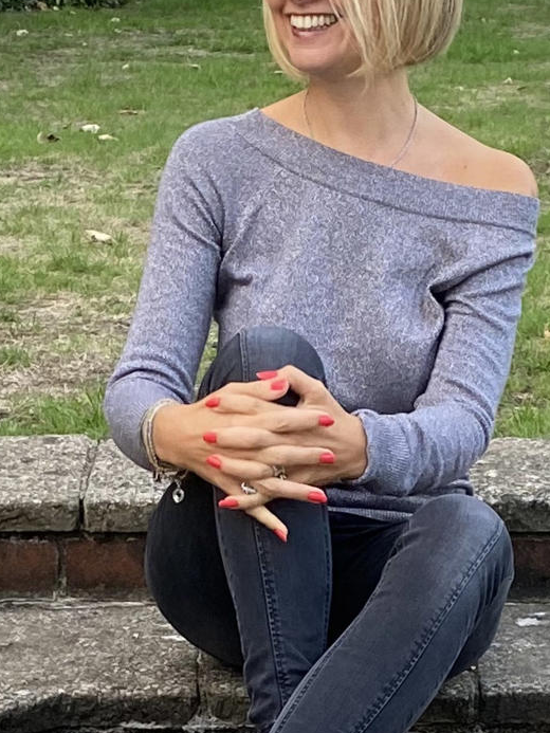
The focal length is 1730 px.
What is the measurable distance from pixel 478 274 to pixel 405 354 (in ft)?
0.49

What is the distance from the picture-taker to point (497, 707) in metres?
2.42

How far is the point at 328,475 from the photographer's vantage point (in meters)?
2.17

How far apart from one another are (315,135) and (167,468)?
21.5 inches

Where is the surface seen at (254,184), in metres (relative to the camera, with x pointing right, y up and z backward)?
(-0.03, 0.25, -2.42)

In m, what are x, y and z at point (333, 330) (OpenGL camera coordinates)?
(0.08, 0.05, -2.37)

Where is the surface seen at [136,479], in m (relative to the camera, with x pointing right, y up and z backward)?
(-0.22, -0.18, -2.82)

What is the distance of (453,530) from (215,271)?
21.3 inches

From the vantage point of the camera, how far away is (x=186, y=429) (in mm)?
2157

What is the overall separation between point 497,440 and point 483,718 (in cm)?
73

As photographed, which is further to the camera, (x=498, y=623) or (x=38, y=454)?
(x=38, y=454)

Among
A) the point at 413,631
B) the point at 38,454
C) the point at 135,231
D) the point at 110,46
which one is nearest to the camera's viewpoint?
the point at 413,631

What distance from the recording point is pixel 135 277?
5.00 m

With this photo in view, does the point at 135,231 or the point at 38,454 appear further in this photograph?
the point at 135,231

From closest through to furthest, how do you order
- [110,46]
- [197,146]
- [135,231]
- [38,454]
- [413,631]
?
[413,631], [197,146], [38,454], [135,231], [110,46]

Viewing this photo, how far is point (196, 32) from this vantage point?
11173 mm

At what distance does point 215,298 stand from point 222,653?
51 cm

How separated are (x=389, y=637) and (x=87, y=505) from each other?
2.65ft

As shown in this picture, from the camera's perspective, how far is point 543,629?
2.66 meters

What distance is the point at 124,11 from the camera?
12535 mm

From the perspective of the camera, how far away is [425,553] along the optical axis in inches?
83.2

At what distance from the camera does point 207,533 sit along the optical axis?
2.24 metres

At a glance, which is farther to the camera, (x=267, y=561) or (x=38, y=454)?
(x=38, y=454)
